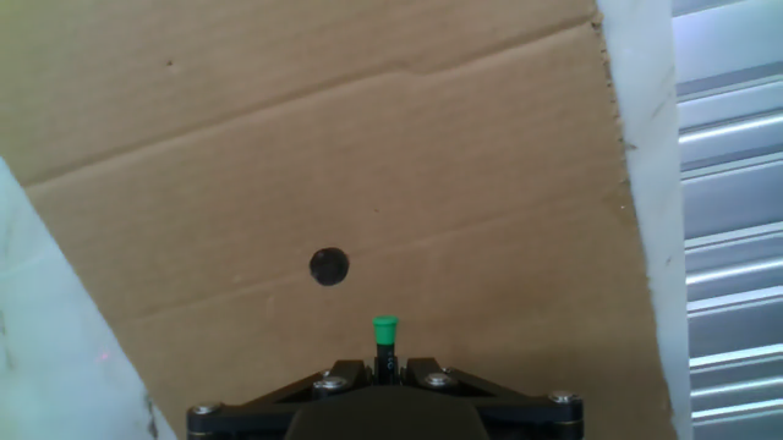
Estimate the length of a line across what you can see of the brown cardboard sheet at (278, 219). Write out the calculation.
Actual size ≈ 30.1 cm
Edge pixels: (44, 219), (634, 219)
Size in pixels = 634 − 44 = 590 px
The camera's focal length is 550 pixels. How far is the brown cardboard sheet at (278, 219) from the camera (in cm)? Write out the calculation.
Distance from the camera = focal length × actual size ÷ size in pixels = 550 × 30.1 ÷ 590 = 28.1 cm
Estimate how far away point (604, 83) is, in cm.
25.1
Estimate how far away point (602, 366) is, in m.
0.312
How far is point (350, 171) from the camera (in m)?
0.271
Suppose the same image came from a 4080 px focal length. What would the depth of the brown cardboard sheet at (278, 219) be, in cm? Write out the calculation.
Distance from the camera = focal length × actual size ÷ size in pixels = 4080 × 30.1 ÷ 590 = 208.1 cm
